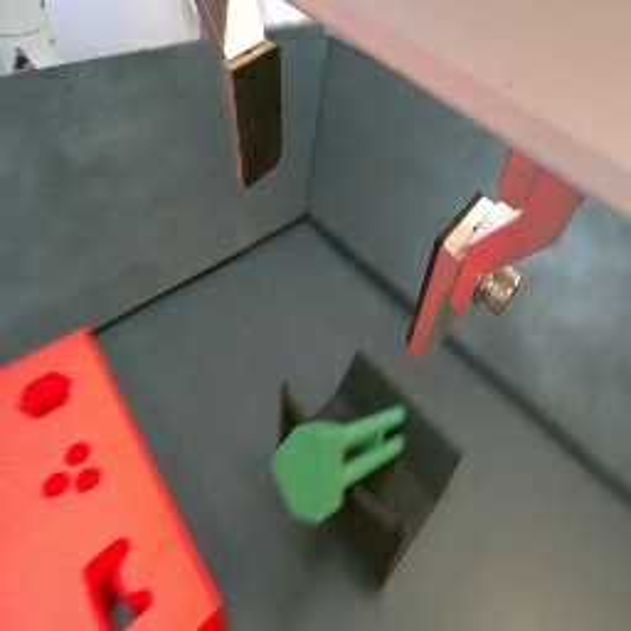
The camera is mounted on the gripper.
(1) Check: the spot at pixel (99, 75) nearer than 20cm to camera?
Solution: nope
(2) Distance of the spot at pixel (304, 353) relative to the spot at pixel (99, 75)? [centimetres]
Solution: 32cm
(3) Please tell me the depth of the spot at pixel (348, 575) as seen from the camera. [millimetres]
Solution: 299mm
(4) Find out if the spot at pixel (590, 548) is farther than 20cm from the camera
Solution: yep
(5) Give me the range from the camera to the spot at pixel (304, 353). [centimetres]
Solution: 43cm
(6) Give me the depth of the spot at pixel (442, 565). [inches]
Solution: 12in
